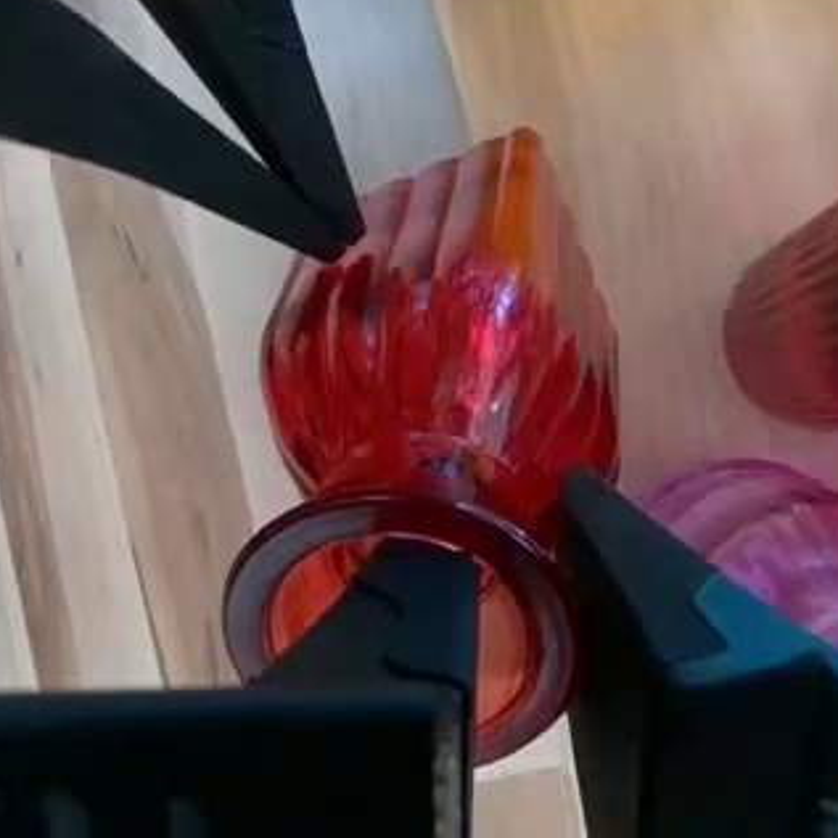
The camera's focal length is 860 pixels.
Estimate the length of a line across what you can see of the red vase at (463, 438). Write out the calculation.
Physical size ≈ 5.2 cm
Endpoints: (272, 411), (614, 461)
Apparent size = sqrt((614 - 272)^2 + (461 - 411)^2) = 346 px
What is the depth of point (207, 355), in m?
0.29
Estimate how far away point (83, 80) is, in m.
0.10
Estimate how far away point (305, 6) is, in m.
0.29
